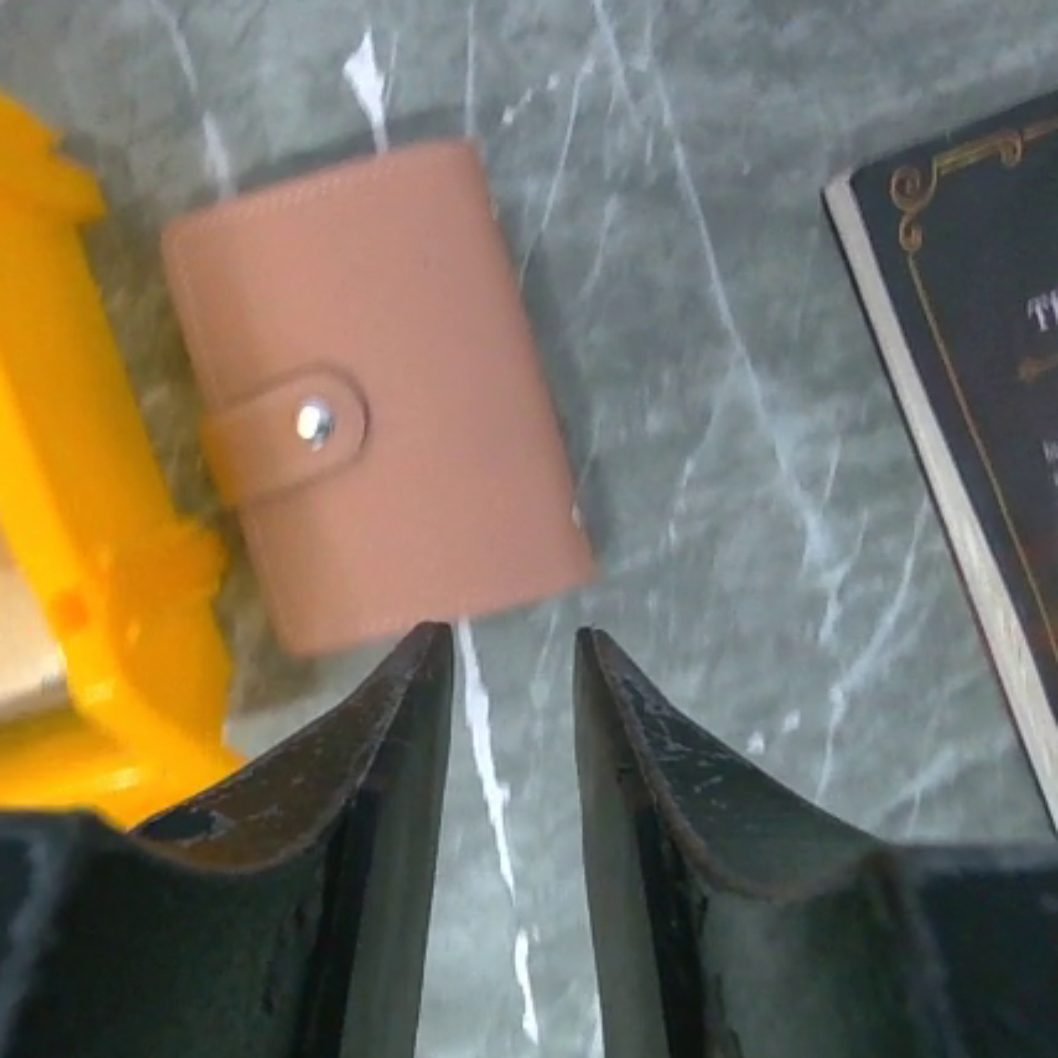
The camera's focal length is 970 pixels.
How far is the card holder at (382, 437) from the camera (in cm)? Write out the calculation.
Real size ≈ 7.8 cm
Edges: (206, 446), (536, 355)
Size in the image = √((536 − 206)² + (446 − 355)²) = 342 px
Depth = focal length × real size / size in the image = 970 × 7.8 / 342 = 22.1 cm
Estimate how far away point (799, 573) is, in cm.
24.5
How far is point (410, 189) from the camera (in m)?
0.214
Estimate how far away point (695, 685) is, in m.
0.249
